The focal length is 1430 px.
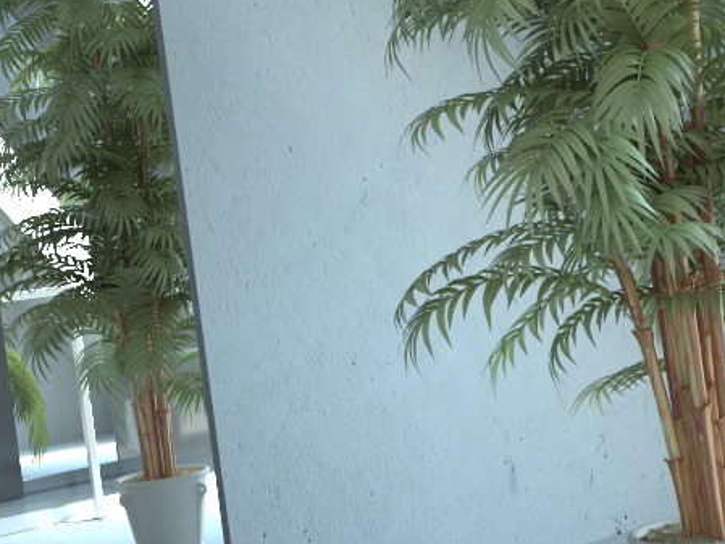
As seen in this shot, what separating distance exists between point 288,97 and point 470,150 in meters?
0.54

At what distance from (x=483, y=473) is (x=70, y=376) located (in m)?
1.11

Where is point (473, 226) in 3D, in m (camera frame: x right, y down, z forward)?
(0.28, -0.11, 3.59)

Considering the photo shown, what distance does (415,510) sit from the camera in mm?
3420

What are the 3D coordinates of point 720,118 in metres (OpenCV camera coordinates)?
(0.59, -0.25, 2.36)

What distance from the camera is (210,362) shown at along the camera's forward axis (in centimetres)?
314

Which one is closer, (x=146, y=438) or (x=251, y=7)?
(x=146, y=438)

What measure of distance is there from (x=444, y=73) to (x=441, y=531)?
1.13 metres

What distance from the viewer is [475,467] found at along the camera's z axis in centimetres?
353

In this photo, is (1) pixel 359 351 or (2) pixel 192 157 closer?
(2) pixel 192 157

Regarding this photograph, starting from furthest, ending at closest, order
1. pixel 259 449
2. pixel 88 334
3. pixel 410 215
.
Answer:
pixel 410 215
pixel 259 449
pixel 88 334

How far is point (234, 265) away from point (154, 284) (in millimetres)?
196

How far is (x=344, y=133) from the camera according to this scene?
11.1 feet

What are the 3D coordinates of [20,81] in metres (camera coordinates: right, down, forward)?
(-0.71, -0.40, 2.95)

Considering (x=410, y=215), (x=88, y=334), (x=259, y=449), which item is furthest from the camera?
(x=410, y=215)

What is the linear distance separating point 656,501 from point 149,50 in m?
1.83

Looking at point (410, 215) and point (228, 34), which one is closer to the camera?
point (228, 34)

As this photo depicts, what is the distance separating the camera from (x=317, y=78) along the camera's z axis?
335 centimetres

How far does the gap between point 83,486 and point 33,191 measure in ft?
2.03

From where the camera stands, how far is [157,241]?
3.10 meters

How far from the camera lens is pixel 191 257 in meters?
3.14

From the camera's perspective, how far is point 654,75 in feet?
7.17

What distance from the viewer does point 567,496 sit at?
3692 mm
